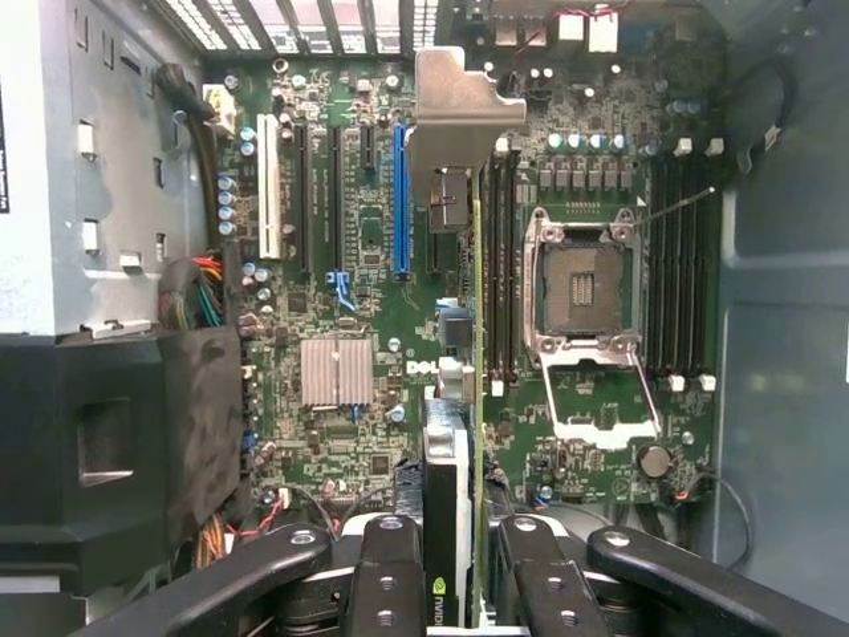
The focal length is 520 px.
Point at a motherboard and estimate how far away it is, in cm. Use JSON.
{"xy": [354, 317], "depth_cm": 33.3}
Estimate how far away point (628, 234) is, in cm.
33.1
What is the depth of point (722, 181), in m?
0.332
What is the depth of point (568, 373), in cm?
34.1
